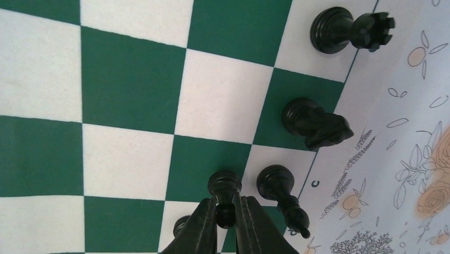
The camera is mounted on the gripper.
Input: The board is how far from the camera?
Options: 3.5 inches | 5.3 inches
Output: 3.5 inches
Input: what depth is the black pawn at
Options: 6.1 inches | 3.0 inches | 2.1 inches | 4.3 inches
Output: 4.3 inches
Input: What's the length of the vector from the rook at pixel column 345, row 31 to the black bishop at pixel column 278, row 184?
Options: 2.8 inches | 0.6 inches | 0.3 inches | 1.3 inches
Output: 2.8 inches
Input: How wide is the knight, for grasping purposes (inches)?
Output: 0.7 inches
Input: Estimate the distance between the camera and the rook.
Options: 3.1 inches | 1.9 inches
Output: 3.1 inches
